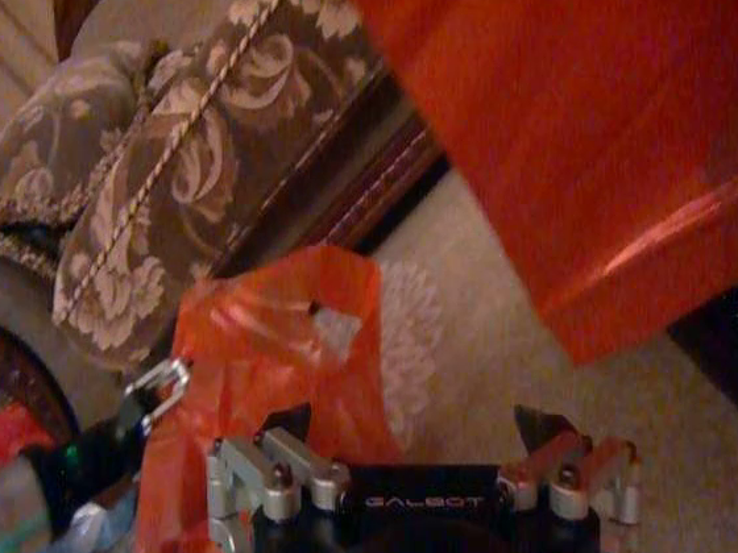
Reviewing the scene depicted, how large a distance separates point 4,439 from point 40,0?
156.1 cm

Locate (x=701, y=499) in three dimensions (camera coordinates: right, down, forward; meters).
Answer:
(0.315, 0.159, 0.388)

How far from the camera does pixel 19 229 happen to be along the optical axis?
868 millimetres

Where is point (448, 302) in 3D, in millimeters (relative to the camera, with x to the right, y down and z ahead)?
(145, 35, 768)

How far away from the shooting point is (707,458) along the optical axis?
15.76 inches

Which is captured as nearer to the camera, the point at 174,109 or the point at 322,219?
the point at 174,109

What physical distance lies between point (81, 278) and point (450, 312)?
26.28 inches

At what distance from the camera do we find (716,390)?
0.42 m

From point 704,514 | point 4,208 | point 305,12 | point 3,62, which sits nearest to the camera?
point 704,514

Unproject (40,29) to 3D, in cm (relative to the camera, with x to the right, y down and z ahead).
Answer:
(-146.8, -82.8, 196.4)

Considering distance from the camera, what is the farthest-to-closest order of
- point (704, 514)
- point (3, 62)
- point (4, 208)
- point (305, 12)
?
point (3, 62) > point (4, 208) > point (305, 12) > point (704, 514)

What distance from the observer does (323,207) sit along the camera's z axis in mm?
897

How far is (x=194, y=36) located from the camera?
1414mm

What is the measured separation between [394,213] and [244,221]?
37.4 cm

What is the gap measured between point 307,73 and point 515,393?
497mm

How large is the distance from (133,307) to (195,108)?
304 millimetres

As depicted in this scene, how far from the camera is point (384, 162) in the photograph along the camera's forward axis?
872 mm

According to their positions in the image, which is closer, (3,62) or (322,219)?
(322,219)

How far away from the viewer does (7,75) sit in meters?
2.01

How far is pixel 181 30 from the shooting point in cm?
142.4

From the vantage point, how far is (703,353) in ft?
1.43

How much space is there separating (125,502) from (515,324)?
104.8 cm

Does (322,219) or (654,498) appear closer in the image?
(654,498)
